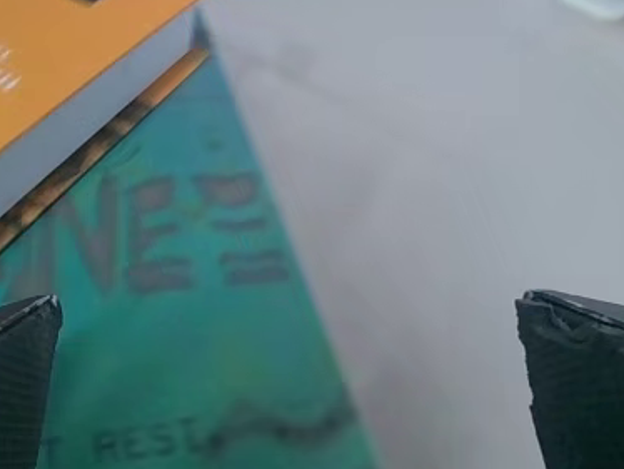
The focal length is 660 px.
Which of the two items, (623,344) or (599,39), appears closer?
(623,344)

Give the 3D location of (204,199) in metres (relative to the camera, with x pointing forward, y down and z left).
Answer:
(0.167, -0.009, 0.028)

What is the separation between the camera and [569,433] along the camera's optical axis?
0.089 metres

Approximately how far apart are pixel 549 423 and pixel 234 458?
54 millimetres

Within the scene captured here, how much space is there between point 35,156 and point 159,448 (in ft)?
0.227

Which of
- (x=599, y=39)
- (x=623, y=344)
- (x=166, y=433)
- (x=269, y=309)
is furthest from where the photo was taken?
(x=599, y=39)

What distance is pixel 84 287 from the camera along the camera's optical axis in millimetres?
137

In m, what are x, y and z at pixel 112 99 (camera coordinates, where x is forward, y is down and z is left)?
(0.162, -0.034, 0.051)

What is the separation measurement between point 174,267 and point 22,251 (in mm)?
34

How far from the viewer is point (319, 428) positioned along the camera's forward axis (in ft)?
0.417

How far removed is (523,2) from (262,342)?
1.090ft

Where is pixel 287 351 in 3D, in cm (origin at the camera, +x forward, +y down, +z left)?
(13.8, 2.5, 0.5)

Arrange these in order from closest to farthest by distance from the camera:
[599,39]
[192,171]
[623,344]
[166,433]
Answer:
[623,344] < [166,433] < [192,171] < [599,39]

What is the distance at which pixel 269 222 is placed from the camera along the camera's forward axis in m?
0.166

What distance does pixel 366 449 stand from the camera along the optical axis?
0.126 m

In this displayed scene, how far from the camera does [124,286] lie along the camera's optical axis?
14.0cm

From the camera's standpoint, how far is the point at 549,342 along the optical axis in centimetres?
9.5

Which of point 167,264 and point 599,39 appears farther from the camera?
point 599,39

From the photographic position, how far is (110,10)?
0.165 metres

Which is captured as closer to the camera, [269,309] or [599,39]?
[269,309]

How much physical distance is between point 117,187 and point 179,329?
4.7 cm

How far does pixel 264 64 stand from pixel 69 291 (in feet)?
0.559

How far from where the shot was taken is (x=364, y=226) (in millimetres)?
219
